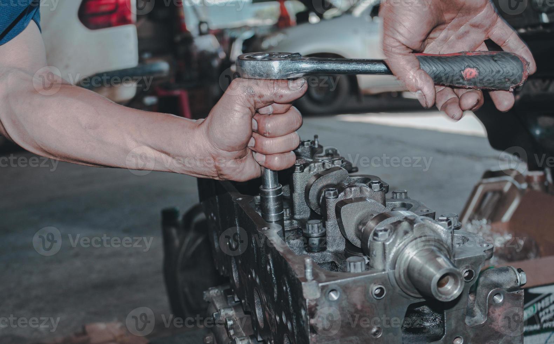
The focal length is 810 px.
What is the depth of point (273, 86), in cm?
72.1
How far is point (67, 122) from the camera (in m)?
0.799
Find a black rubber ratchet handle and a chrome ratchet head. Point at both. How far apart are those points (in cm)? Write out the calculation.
Black rubber ratchet handle: at (476, 69), depth ≈ 72.5 cm
Chrome ratchet head: at (270, 65), depth ≈ 70.1 cm
Difference across the image ≈ 18.6 cm
Depth difference = 72.5 - 70.1 = 2.4 cm
Total distance = √(difference across the image² + depth difference²) = √(18.6² + 2.4²) = 18.8 cm
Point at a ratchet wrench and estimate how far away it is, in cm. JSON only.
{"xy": [431, 65], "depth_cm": 73.0}
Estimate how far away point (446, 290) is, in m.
0.619
